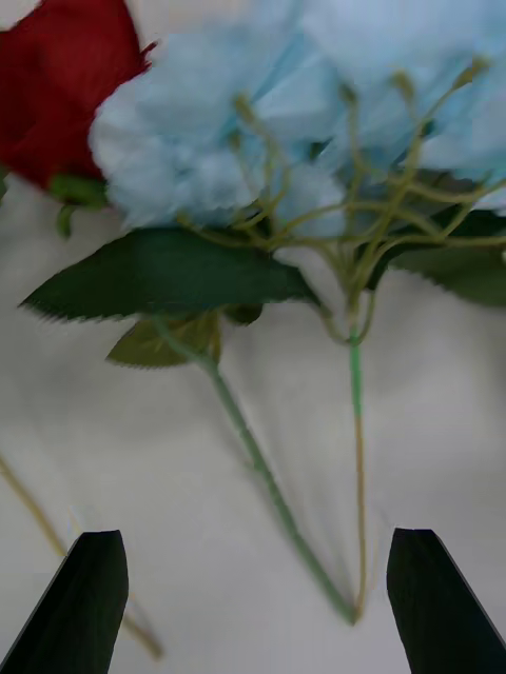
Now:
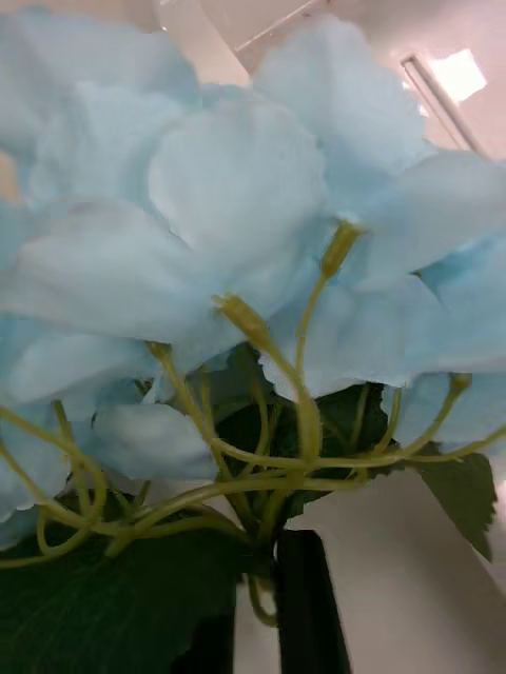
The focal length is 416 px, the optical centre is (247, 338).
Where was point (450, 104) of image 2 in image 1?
out of view
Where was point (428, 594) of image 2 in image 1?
[481, 331]
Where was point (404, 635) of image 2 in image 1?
[461, 356]
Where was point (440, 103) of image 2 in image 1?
out of view
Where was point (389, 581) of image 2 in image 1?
[456, 320]
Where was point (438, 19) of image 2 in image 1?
out of view
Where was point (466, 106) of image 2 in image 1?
out of view
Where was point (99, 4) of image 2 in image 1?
out of view
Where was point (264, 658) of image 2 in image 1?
[368, 359]
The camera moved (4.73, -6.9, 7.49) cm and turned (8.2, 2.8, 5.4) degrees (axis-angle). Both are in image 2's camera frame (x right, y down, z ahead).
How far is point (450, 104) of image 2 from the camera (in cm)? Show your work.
In image 1: out of view, so can't triangulate
Depth ≈ 13.5 cm
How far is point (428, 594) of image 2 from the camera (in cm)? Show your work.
In image 1: (481, 331)
Lens distortion: small
Without the rotation = (481, 331) rotated by (-8.2, -2.8, -5.4) degrees = (457, 369)
Disparity in y = 369 − 594 = -225 px
Pixels from centre = 369 − 338 = 31 px
Depth = (focal length × move down − pixels from centre × move ahead) / disparity = (416 × (-6.9) − 31 × 7.49) / (-225) = (-2870.4 − 232.19) / (-225) = -3102.59 / (-225) = 13.8 cm
